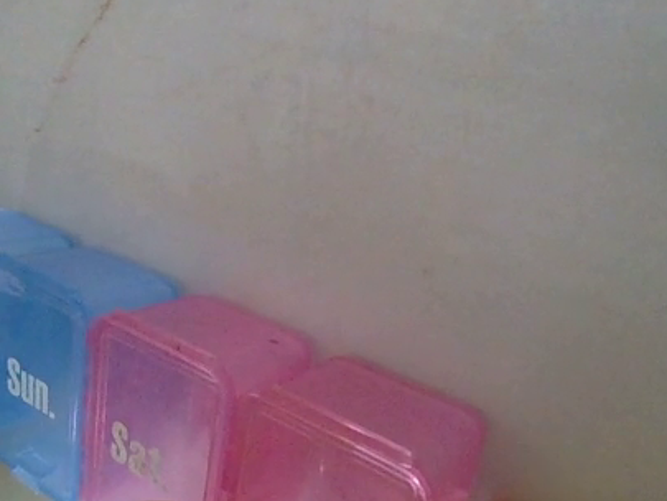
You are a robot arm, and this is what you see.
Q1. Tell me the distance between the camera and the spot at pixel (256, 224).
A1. 10.4 centimeters

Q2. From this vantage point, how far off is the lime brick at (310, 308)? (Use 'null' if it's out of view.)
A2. null

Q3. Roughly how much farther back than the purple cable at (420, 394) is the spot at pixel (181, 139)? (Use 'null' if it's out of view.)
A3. null

